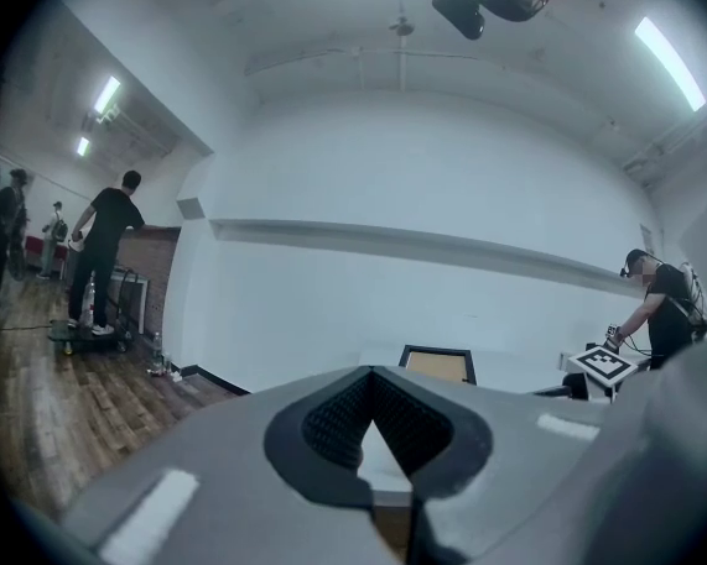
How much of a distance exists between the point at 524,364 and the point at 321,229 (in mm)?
1732

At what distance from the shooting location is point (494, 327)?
1.018 metres

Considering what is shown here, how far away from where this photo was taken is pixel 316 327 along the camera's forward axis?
4.166ft

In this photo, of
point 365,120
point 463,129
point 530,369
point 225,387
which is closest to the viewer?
point 530,369

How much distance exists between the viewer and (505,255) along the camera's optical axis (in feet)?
3.416

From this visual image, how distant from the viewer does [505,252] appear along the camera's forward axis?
1.027 m

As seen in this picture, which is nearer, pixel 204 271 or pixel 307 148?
pixel 307 148

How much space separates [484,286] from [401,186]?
0.866 meters

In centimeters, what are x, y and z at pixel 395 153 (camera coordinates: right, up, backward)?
(29.0, 92.2, -113.9)

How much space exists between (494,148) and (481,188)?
0.447 m

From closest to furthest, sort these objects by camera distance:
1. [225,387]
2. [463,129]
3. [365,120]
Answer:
[463,129], [365,120], [225,387]

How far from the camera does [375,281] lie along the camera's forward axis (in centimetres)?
121.9

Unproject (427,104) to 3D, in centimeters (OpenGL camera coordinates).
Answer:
(61.6, 154.6, -113.8)

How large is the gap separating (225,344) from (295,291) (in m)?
0.838

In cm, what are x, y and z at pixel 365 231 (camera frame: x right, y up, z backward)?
(8.1, 34.2, -122.1)

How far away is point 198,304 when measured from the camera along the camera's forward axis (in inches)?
58.35

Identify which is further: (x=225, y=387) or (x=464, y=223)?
(x=225, y=387)

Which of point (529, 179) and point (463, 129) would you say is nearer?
point (529, 179)

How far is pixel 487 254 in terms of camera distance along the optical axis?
1.075 meters

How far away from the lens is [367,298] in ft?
3.993

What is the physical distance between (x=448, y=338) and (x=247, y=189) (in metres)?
1.921

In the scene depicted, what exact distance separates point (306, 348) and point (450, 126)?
201.7 cm

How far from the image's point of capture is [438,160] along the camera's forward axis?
42.08 inches
